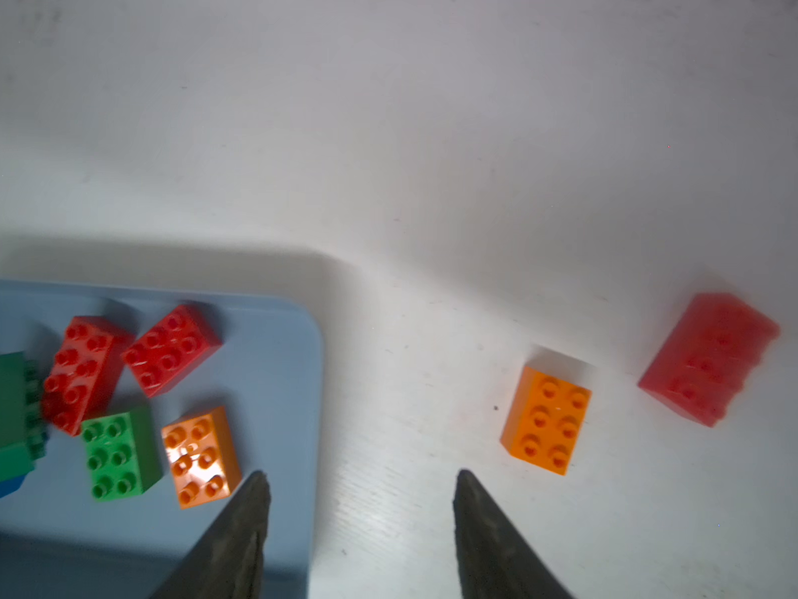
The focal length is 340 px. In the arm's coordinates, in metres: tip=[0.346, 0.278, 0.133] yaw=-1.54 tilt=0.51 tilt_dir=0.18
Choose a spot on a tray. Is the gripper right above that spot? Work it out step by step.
Tray: pixel (274, 363)
Going straight down, the gripper lands at: (373, 390)
Error right in the image ≈ -0.066 m
Error up in the image ≈ 0.015 m
Image right, in the arm's axes = (cos(yaw), sin(yaw)) = (cos(-1.54), sin(-1.54)) = (0.031, -1.000)
Image up, in the arm's axes = (-sin(yaw), cos(yaw)) = (1.000, 0.031)
Move = error right × image right + error up × image up = -0.066 × (0.031, -1.000) + 0.015 × (1.000, 0.031) = (0.013, 0.066) m
New position = tip + move = (0.346, 0.278) + (0.013, 0.066) = (0.359, 0.344) m
Length of the move = √(0.013² + 0.066²) = 0.067 m
Lined up (within 0.02 m)? 0.067 ≥ 0.02, so no
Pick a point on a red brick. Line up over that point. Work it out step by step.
Red brick: pixel (709, 358)
Going straight down, the gripper lands at: (373, 390)
Error right in the image ≈ 0.184 m
Error up in the image ≈ 0.024 m
Image right, in the arm's axes = (cos(yaw), sin(yaw)) = (cos(-1.54), sin(-1.54)) = (0.031, -1.000)
Image up, in the arm's axes = (-sin(yaw), cos(yaw)) = (1.000, 0.031)
Move = error right × image right + error up × image up = 0.184 × (0.031, -1.000) + 0.024 × (1.000, 0.031) = (0.030, -0.183) m
New position = tip + move = (0.346, 0.278) + (0.030, -0.183) = (0.376, 0.095) m
Length of the move = √(0.030² + (-0.183)²) = 0.185 m
Lined up to begin with (within 0.02 m)? 0.185 ≥ 0.02, so no
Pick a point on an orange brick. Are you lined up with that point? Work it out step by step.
Orange brick: pixel (546, 420)
Going straight down, the gripper lands at: (373, 390)
Error right in the image ≈ 0.097 m
Error up in the image ≈ -0.008 m
Image right, in the arm's axes = (cos(yaw), sin(yaw)) = (cos(-1.54), sin(-1.54)) = (0.031, -1.000)
Image up, in the arm's axes = (-sin(yaw), cos(yaw)) = (1.000, 0.031)
Move = error right × image right + error up × image up = 0.097 × (0.031, -1.000) + (-0.008) × (1.000, 0.031) = (-0.005, -0.097) m
New position = tip + move = (0.346, 0.278) + (-0.005, -0.097) = (0.341, 0.181) m
Length of the move = √((-0.005)² + (-0.097)²) = 0.097 m
Lined up (within 0.02 m)? 0.097 ≥ 0.02, so no
